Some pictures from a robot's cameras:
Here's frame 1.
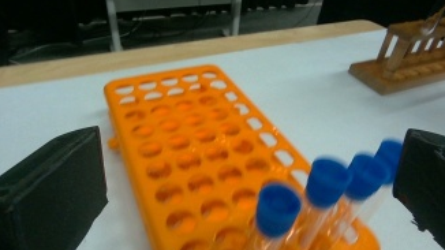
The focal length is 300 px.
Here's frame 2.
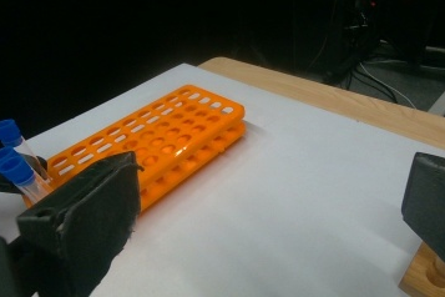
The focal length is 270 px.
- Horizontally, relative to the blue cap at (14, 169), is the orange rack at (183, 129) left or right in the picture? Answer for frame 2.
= right
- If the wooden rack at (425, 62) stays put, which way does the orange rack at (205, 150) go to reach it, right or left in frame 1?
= right
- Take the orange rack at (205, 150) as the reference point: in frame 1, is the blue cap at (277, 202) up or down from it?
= down
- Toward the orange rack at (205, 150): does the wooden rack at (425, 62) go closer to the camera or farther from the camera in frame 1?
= closer
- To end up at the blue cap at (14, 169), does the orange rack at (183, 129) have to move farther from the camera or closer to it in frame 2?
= closer
